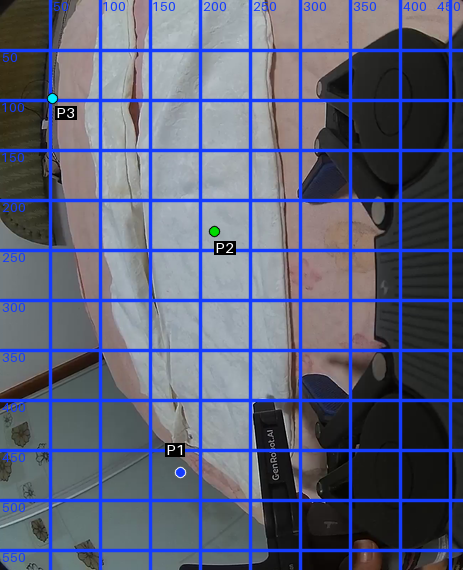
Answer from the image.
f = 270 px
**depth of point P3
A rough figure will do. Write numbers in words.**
seven hundred fifty-six millimetres

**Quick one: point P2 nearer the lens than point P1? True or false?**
true

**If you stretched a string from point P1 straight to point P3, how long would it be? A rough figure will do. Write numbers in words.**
one thousand six hundred ninety-three millimetres

